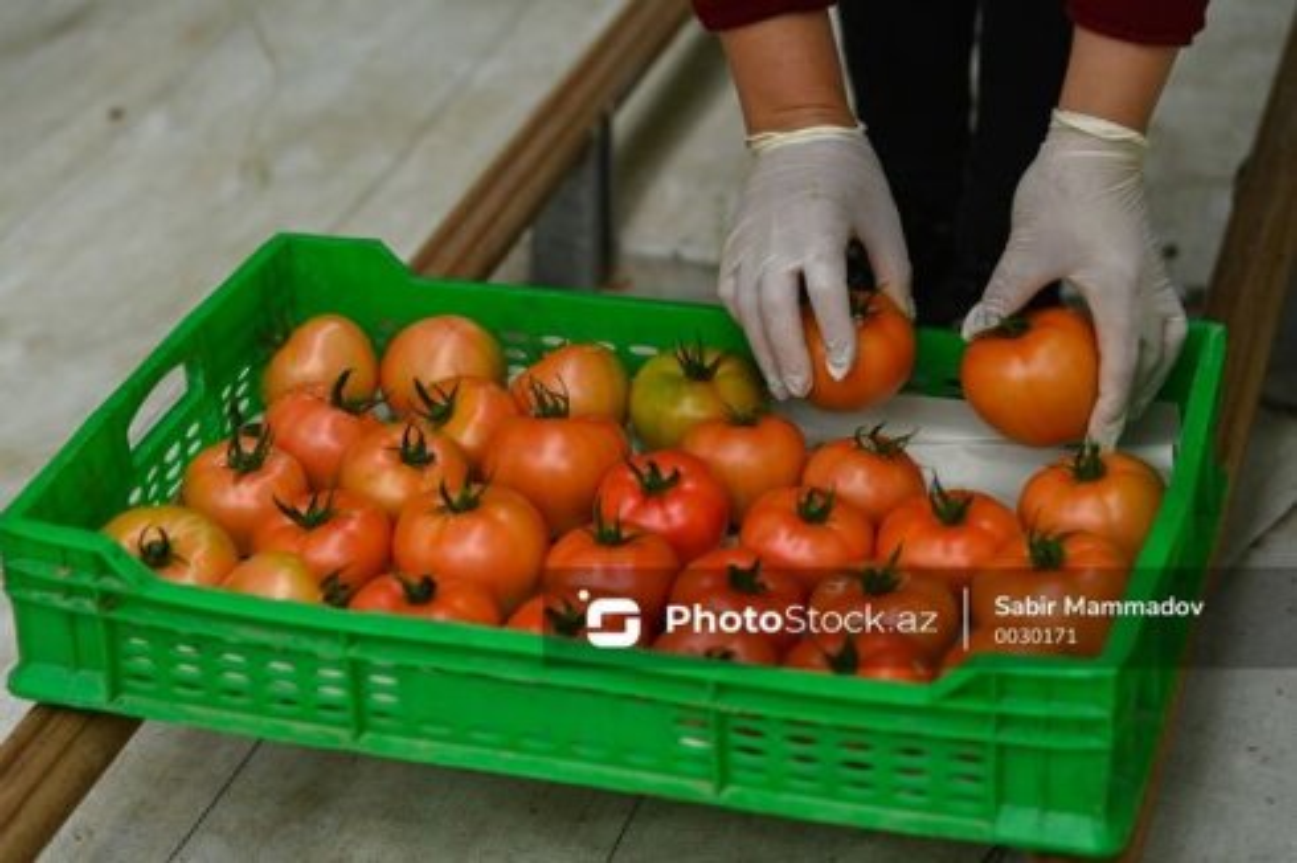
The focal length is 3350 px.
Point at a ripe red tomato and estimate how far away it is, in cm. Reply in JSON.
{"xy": [1049, 591], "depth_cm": 162.4}
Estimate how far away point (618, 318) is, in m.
1.880
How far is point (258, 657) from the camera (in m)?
1.619
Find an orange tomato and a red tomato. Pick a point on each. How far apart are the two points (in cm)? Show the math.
Orange tomato: pixel (1036, 377), depth ≈ 174.0 cm
Red tomato: pixel (475, 538), depth ≈ 168.2 cm
Difference in the image plane ≈ 30.0 cm
Depth difference = 174.0 - 168.2 = 5.8 cm
Straight-line distance = √(difference in the image plane² + depth difference²) = √(30.0² + 5.8²) = 30.6 cm
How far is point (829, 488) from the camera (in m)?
1.746
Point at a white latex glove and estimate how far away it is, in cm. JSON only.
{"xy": [1094, 258], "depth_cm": 175.4}
